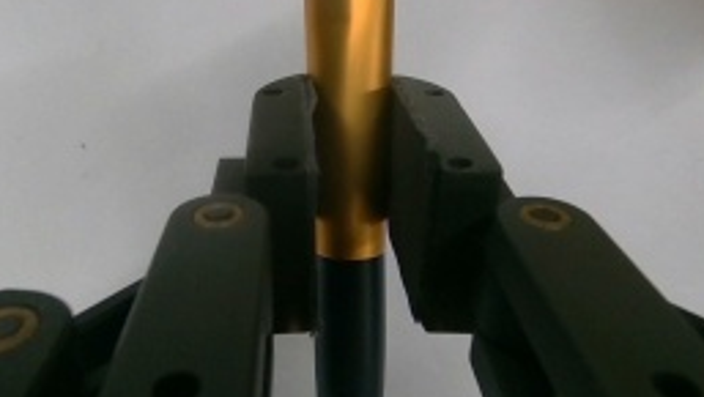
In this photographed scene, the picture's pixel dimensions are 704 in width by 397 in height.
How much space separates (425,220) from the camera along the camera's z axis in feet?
0.283

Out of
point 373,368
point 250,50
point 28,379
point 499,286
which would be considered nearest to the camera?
point 28,379

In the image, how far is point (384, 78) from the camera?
0.338 feet

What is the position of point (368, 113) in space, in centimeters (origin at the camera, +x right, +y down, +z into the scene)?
(0.3, -1.5, 10.2)

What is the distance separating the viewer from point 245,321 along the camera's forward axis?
0.060m

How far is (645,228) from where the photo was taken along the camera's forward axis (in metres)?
0.181

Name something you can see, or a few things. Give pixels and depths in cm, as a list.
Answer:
- black handle (349, 381): 10.9 cm

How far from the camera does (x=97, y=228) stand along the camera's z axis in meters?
0.150

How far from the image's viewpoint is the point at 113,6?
0.504 ft

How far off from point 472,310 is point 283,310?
0.028m

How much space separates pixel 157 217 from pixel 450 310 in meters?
0.091

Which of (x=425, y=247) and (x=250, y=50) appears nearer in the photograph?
(x=425, y=247)

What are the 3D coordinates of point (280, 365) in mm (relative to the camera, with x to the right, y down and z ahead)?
(-19, 44, 157)

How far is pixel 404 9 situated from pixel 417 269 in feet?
0.340

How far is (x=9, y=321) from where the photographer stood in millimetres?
60

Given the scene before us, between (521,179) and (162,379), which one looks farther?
(521,179)

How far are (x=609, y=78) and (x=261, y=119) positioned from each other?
128 mm

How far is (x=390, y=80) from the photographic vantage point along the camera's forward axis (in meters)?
0.105
